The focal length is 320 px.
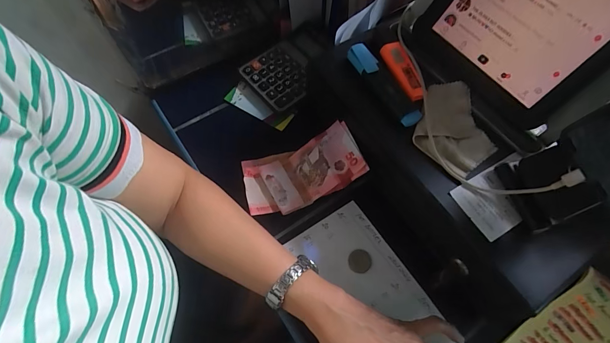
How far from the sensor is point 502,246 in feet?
0.953

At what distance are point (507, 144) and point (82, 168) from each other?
0.382m

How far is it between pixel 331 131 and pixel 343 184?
66 millimetres

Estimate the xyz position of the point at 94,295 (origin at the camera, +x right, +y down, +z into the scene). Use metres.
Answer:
(-0.131, 0.077, 0.199)

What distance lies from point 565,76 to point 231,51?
1.345 feet

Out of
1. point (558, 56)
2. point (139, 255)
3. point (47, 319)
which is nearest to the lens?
point (47, 319)

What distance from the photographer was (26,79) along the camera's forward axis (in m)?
0.194

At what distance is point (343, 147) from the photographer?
379 mm

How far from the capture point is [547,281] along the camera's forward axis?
0.272 meters

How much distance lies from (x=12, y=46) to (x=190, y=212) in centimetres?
18.3

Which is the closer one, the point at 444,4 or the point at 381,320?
the point at 381,320

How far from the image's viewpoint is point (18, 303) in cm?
16.5

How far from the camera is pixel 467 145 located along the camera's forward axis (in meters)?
0.324

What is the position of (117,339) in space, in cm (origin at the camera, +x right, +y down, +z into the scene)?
(-12.0, 10.8, 20.5)

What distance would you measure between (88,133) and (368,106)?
264 mm

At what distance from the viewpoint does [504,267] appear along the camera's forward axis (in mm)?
285

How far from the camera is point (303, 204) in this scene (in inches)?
15.00

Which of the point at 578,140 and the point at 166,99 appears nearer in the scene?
the point at 578,140

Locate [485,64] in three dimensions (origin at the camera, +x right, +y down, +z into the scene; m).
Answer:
(0.189, -0.112, 0.334)

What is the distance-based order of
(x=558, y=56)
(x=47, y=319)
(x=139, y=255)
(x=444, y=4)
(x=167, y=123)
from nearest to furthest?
(x=47, y=319), (x=139, y=255), (x=558, y=56), (x=444, y=4), (x=167, y=123)

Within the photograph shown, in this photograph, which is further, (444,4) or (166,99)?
(166,99)

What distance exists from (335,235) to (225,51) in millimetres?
318

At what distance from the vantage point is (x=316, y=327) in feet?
0.919
